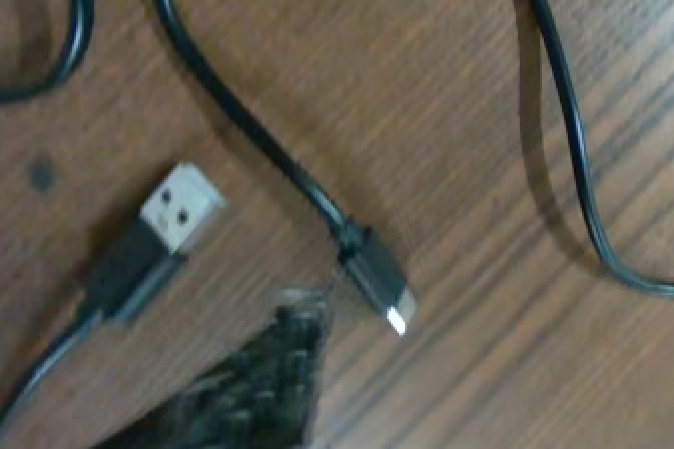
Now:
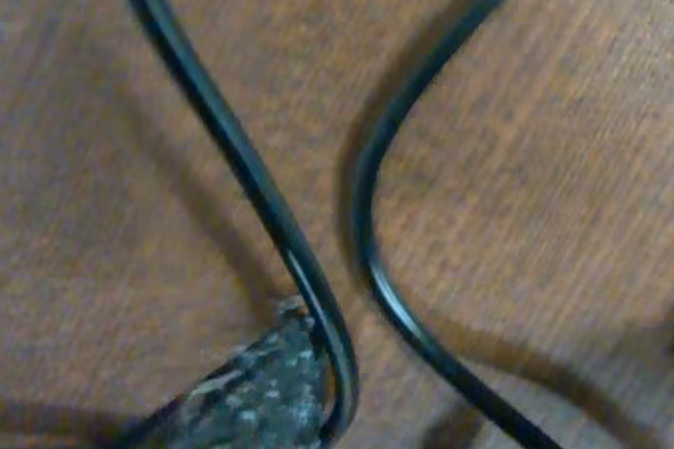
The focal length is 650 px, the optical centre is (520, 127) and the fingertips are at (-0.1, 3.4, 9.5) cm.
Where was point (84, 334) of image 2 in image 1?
out of view
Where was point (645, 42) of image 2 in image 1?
out of view
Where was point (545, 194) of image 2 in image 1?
out of view
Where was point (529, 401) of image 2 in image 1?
[270, 121]
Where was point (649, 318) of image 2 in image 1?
[372, 78]
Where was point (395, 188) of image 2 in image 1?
out of view
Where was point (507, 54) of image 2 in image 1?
out of view
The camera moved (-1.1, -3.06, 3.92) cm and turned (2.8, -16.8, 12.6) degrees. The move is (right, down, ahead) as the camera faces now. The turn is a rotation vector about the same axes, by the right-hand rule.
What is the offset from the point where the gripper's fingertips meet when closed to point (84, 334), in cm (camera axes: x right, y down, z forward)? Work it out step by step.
In image 1: out of view, so can't triangulate
Depth by eye ≈ 10.2 cm
Right of the camera = (x − centre x) × depth / focal length = (84 − 520) × 10.2 / 650 = -6.8 cm
Down from the camera = (y − centre y) × depth / focal length = (334 − 127) × 10.2 / 650 = 3.2 cm
Offset = (right, down, depth) − fingertips = (-6.8, 3.2, 10.2) − (-0.1, 3.4, 9.5) = (-6.7, -0.2, 0.7) cm
Between the fingers? no
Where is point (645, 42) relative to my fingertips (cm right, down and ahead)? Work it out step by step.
In image 1: out of view, so can't triangulate
Depth by eye ≈ 9.5 cm
Right of the camera = (x − centre x) × depth / focal length = (645 − 520) × 9.5 / 650 = 1.8 cm
Down from the camera = (y − centre y) × depth / focal length = (42 − 127) × 9.5 / 650 = -1.2 cm
Offset = (right, down, depth) − fingertips = (1.8, -1.2, 9.5) − (-0.1, 3.4, 9.5) = (1.9, -4.6, 0.0) cm
Between the fingers? no
